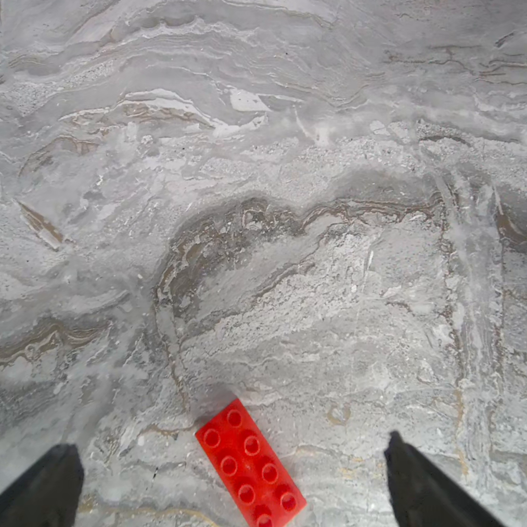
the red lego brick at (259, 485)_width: 1.2 inches
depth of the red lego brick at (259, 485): 7.6 inches
